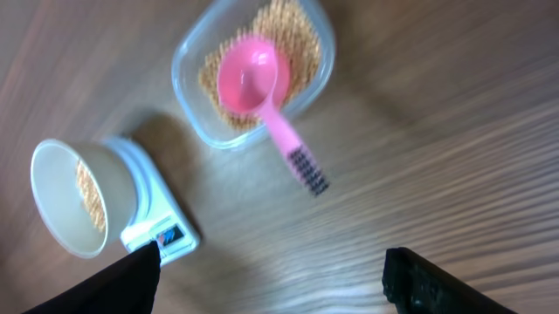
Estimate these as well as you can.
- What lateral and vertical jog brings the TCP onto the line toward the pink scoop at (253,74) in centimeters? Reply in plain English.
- It needs 2.4 cm left and 2.8 cm up.
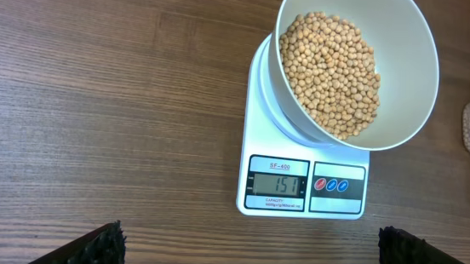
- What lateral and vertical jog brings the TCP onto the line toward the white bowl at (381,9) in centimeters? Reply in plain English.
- It needs 12.4 cm right and 7.1 cm up.
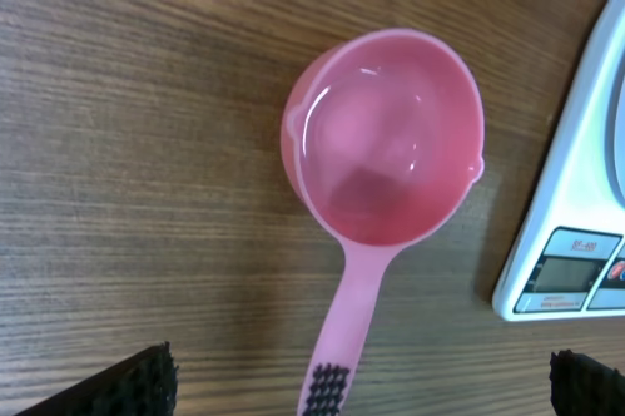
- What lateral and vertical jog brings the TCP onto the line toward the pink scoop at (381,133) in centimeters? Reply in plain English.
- It needs 0.4 cm right and 3.4 cm up.
